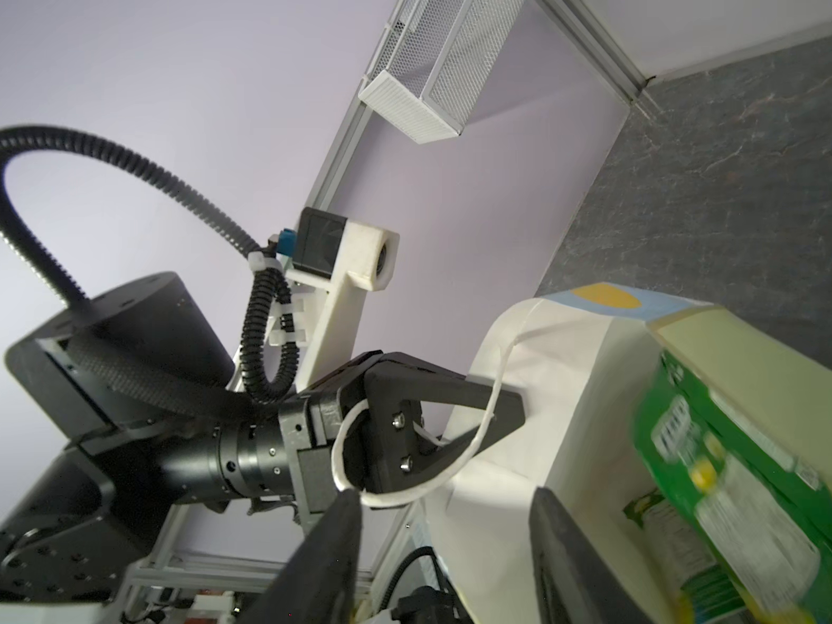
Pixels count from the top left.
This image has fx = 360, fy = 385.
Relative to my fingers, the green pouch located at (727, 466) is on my right.
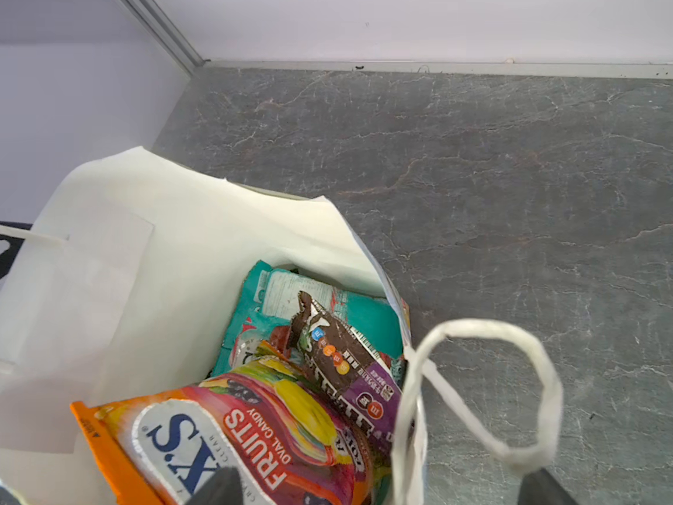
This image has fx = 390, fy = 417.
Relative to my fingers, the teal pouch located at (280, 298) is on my left.
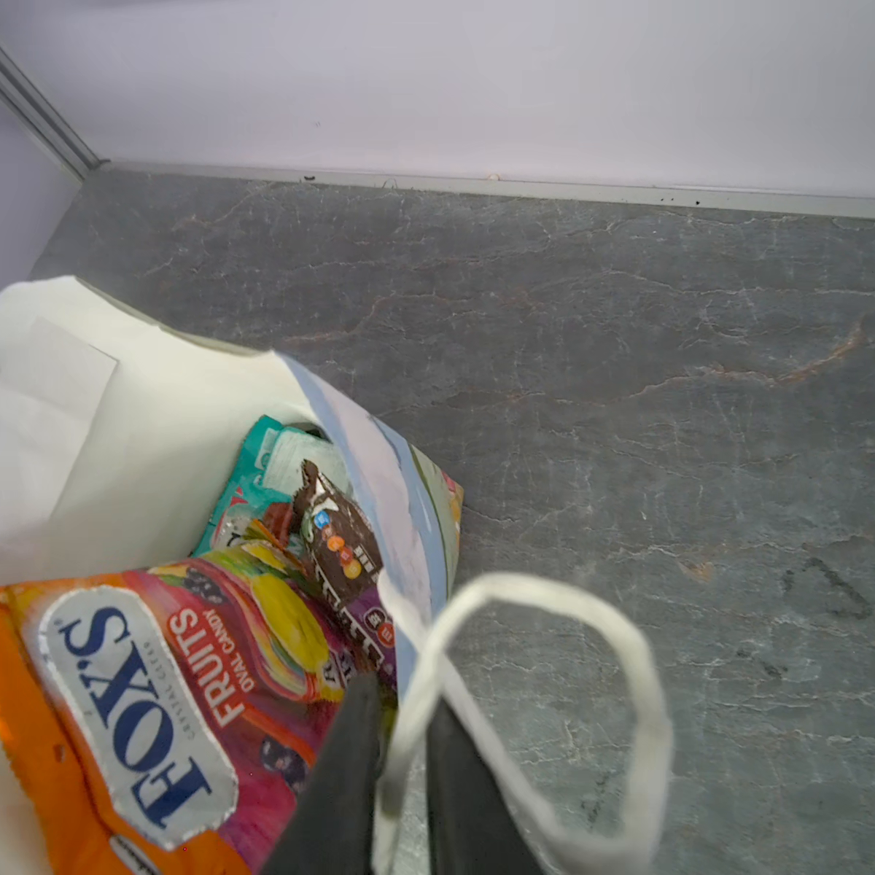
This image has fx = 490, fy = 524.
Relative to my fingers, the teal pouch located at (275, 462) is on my left.
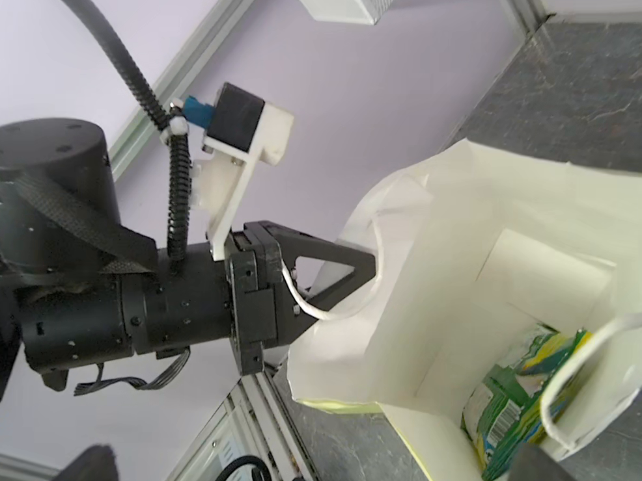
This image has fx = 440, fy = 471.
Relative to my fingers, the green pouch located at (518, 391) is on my right.
